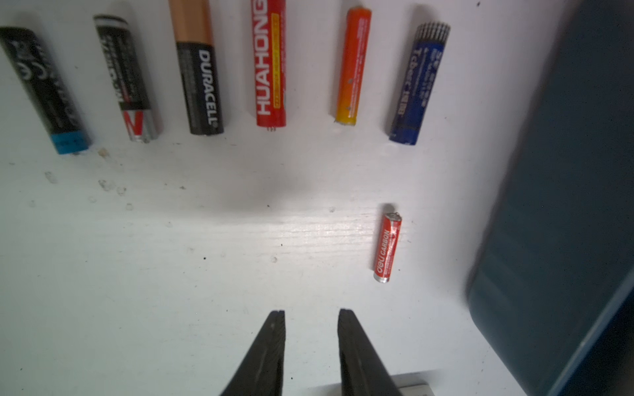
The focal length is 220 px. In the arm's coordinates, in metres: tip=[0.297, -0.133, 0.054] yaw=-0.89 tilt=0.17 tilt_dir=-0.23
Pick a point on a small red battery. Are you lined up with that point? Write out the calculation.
Small red battery: at (387, 246)
Where the gripper would land: (304, 256)
Error right in the picture ~ 0.049 m
Error up in the picture ~ 0.008 m
Picture right, in the arm's axes = (cos(yaw), sin(yaw)) = (cos(-0.89), sin(-0.89)) = (0.629, -0.777)
Picture up, in the arm's axes = (-sin(yaw), cos(yaw)) = (0.777, 0.629)
Move = error right * picture right + error up * picture up = 0.049 * (0.629, -0.777) + 0.008 * (0.777, 0.629) = (0.037, -0.033) m
Target = tip + move = (0.297, -0.133) + (0.037, -0.033) = (0.334, -0.166) m
Length of the move = sqrt(0.037**2 + (-0.033)**2) = 0.050 m
Lined up (within 0.02 m)? 0.050 >= 0.02, so no
